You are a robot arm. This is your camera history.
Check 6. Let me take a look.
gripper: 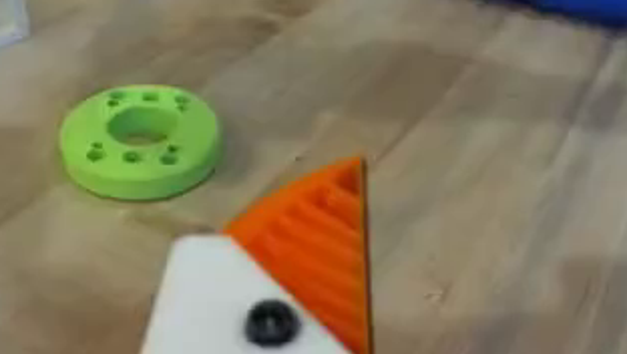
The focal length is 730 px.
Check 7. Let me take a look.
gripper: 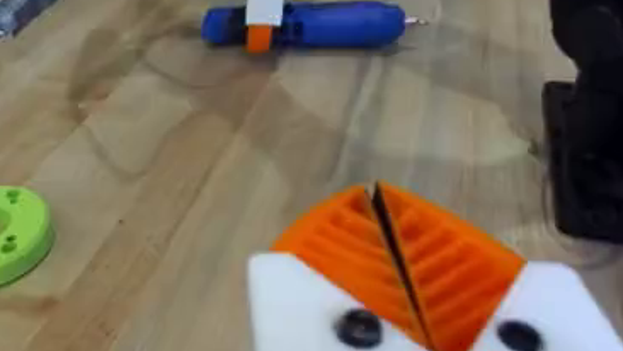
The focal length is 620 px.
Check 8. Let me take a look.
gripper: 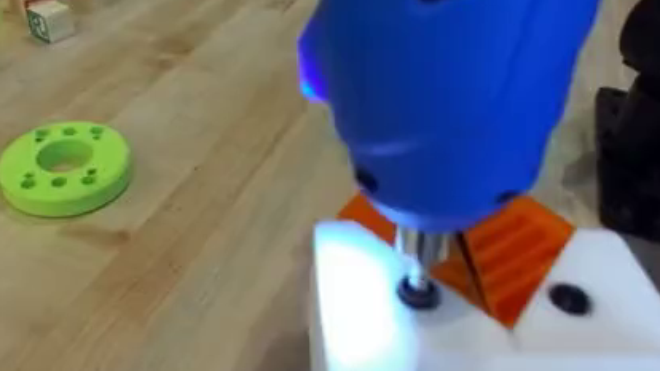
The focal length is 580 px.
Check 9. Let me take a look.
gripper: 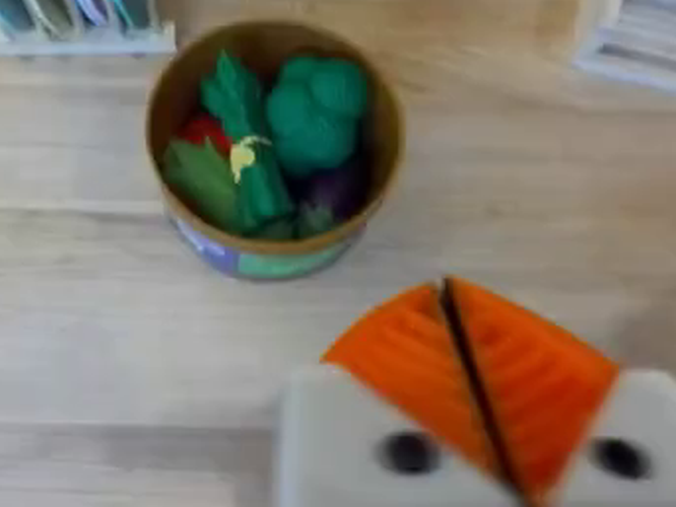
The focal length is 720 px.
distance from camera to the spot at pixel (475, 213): 49.1 centimetres
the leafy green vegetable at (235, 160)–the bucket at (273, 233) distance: 4.5 centimetres
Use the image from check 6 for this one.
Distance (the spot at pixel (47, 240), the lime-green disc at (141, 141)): 8.7 centimetres
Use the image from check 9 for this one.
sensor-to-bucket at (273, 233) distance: 40.2 centimetres
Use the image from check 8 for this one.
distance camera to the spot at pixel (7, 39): 54.3 centimetres
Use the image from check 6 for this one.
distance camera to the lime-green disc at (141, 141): 44.1 centimetres
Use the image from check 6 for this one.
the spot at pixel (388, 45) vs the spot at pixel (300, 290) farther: the spot at pixel (388, 45)
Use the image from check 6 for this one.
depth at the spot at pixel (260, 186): 42.1 centimetres
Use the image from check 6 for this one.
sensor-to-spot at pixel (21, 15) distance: 50.8 centimetres
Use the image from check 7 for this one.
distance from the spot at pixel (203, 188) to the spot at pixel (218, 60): 20.7 centimetres
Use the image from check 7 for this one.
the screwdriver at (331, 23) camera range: 62.0 centimetres
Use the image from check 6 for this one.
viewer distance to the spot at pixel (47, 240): 38.0 centimetres
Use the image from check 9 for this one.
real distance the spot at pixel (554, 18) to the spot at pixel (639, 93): 8.1 centimetres
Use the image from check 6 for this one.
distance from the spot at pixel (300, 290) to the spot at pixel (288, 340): 1.4 centimetres
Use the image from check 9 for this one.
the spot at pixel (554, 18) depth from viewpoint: 54.7 centimetres
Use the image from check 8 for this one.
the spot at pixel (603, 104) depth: 54.1 centimetres
